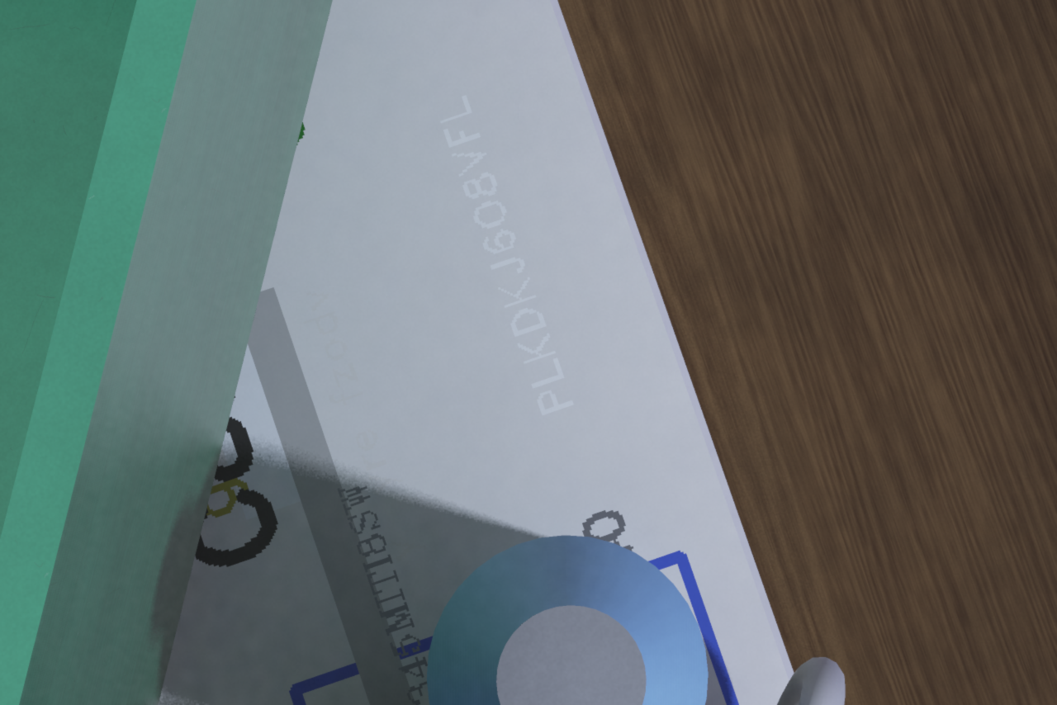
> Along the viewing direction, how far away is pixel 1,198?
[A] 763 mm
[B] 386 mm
[A]
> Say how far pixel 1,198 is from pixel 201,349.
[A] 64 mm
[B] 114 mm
[B]
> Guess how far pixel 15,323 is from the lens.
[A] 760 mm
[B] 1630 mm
[A]
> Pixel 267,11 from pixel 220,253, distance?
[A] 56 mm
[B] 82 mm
[A]
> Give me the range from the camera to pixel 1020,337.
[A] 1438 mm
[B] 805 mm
[A]
